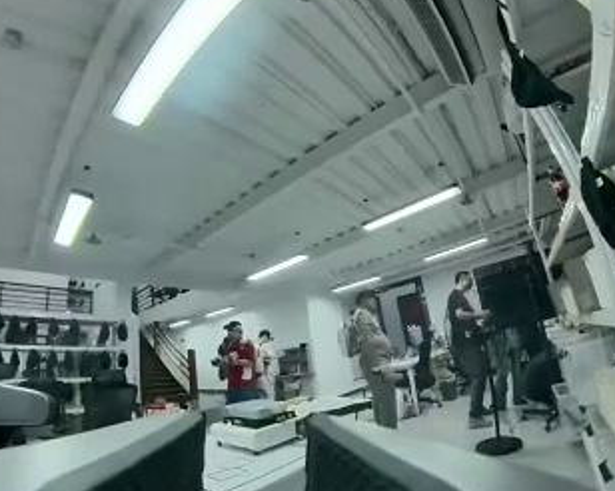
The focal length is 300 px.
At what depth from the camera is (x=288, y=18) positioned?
1.61m

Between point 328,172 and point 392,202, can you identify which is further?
point 392,202

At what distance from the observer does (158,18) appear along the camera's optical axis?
1373 millimetres

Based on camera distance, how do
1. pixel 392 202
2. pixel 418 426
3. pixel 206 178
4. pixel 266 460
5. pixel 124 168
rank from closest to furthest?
pixel 266 460 → pixel 124 168 → pixel 206 178 → pixel 418 426 → pixel 392 202

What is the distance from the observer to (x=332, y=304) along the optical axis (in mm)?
5925

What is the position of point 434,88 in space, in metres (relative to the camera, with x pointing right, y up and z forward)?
(0.992, 1.202, 2.174)

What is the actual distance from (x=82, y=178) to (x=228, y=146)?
58.03 inches

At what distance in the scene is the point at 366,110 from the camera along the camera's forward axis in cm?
248.5

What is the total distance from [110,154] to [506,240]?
6.21 meters

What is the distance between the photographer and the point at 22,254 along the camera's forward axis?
323.5 cm

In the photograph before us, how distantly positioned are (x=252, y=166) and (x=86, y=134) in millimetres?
1530

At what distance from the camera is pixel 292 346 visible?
540.1cm

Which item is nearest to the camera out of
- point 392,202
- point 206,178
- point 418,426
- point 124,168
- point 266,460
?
point 266,460

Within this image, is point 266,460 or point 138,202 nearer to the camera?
point 266,460

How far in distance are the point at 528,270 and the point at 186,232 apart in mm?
4083

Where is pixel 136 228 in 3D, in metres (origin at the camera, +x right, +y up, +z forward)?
(-2.212, 0.256, 3.537)

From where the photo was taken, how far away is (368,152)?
3.05 m

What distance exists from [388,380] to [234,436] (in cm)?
250.2

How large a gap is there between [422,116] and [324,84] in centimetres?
79.9

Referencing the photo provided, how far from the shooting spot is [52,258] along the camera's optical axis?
3.63 m

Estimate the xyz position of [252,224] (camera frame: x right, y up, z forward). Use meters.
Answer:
(-0.743, 0.293, 4.058)

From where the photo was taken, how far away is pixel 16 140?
1700 millimetres

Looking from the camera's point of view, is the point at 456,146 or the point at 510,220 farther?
the point at 510,220
